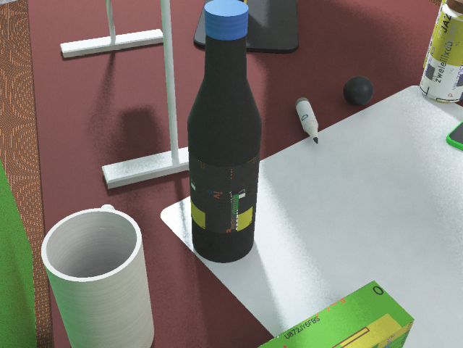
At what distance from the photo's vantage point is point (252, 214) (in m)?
0.451

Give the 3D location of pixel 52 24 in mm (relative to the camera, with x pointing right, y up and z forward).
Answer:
(-305, 254, 864)

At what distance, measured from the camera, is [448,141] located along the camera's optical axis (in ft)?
2.034

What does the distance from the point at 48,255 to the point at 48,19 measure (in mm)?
657

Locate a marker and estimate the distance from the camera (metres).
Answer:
(307, 117), 0.628 metres

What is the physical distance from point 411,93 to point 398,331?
427 mm

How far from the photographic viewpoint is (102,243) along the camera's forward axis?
38.5cm

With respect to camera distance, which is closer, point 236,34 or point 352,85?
point 236,34

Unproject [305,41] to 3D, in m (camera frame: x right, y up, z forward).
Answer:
(0.122, 0.217, 0.833)

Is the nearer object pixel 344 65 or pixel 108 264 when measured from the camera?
pixel 108 264

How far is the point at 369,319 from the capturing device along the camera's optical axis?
15.04 inches

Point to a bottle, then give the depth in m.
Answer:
[224,141], 0.383 m

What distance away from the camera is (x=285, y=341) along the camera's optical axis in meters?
0.367

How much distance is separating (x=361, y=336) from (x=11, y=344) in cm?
83.9

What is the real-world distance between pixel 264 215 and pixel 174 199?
0.097m

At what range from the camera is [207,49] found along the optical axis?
1.175 feet

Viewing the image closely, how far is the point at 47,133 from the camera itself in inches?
24.51

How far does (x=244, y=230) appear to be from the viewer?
453 mm

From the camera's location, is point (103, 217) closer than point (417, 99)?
Yes
